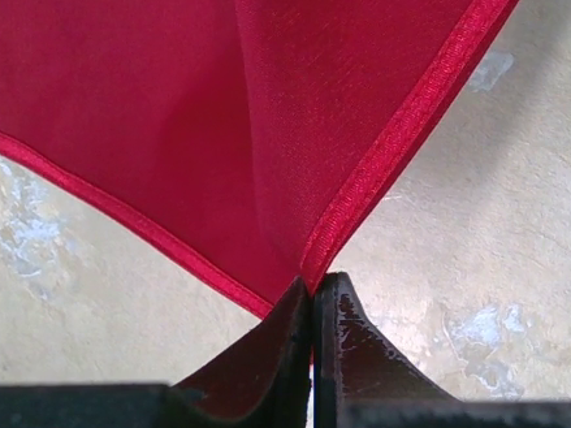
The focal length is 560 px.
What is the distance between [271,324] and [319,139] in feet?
0.296

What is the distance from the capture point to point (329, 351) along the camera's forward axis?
97 millimetres

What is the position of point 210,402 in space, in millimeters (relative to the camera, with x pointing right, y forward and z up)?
(-10, 75, -24)

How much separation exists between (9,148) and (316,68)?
14.3cm

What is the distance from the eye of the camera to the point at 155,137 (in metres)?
0.229

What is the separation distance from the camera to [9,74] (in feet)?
0.779

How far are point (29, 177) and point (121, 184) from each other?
4.7cm

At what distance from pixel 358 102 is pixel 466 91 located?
4.4 centimetres

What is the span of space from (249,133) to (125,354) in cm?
13.7

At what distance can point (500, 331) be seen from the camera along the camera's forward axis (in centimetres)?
23.1

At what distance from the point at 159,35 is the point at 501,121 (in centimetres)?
13.1

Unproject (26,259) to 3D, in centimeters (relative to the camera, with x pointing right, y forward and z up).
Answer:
(-12.0, 27.7, -2.1)

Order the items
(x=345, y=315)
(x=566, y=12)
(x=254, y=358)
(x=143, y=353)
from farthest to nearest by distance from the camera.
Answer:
(x=143, y=353) → (x=566, y=12) → (x=345, y=315) → (x=254, y=358)

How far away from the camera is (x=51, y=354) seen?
0.297 meters

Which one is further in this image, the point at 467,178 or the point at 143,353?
the point at 143,353

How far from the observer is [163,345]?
0.278 m

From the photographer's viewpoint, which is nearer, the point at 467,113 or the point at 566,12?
the point at 566,12

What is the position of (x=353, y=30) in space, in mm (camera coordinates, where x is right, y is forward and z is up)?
(23, 181, 61)

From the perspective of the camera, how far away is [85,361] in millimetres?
293

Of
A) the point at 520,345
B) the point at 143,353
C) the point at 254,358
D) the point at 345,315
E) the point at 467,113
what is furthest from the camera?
the point at 143,353

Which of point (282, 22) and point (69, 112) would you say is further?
point (69, 112)

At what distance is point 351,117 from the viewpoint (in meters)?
0.185

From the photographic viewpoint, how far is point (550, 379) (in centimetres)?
23.4
